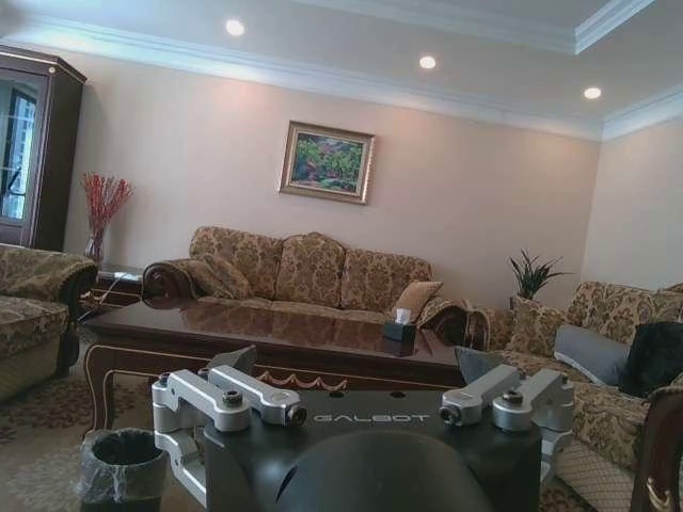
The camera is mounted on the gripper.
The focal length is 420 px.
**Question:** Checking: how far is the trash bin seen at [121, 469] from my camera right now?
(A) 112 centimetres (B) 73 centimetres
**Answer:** (A) 112 centimetres

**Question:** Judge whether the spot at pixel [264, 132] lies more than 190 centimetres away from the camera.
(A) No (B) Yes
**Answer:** (B) Yes

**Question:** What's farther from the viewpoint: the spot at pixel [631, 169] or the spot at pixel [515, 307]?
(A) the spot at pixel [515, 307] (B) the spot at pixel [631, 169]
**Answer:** (B) the spot at pixel [631, 169]

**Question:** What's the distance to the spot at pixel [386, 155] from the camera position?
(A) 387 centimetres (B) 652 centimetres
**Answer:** (A) 387 centimetres

